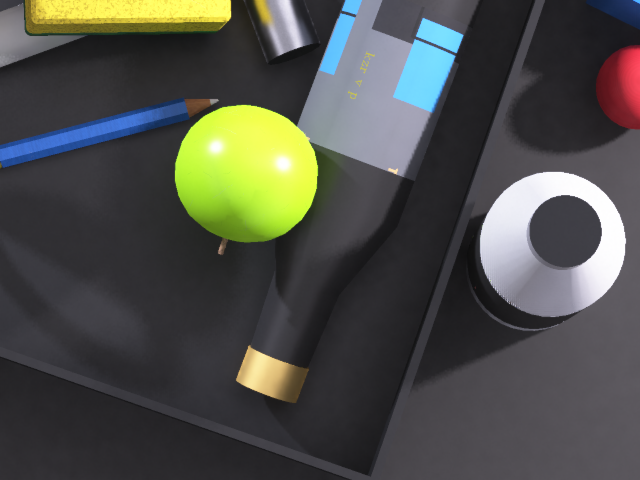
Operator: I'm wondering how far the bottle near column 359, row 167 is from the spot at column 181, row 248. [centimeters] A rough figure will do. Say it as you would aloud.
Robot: Eleven centimetres.
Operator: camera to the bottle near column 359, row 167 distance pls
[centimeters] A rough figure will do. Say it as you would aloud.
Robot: One hundred fifteen centimetres.
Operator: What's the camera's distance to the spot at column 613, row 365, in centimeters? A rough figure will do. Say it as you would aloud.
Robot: One hundred twenty-one centimetres.
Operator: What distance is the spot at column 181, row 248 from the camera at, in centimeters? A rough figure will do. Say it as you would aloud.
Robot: One hundred twenty-one centimetres.
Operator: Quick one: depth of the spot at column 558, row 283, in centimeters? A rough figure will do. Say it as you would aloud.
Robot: One hundred seven centimetres.
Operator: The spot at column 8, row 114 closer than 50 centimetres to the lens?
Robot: No.
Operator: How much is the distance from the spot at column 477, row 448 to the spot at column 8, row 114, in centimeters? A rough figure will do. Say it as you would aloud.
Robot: Twenty-seven centimetres.
